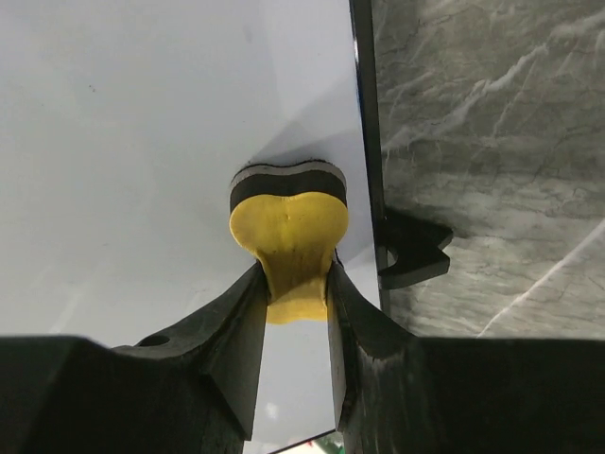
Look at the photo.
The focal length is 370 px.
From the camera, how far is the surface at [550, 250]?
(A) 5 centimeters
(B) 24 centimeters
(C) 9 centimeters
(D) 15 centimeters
(D) 15 centimeters
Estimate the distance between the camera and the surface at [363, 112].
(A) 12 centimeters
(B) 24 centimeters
(A) 12 centimeters
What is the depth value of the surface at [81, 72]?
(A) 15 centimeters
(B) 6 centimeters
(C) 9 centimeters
(C) 9 centimeters
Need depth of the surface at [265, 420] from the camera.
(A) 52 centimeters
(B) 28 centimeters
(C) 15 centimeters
(B) 28 centimeters
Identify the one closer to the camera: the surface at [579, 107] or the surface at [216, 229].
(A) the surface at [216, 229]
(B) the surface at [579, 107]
(B) the surface at [579, 107]
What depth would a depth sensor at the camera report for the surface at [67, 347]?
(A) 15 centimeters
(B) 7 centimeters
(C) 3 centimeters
(C) 3 centimeters
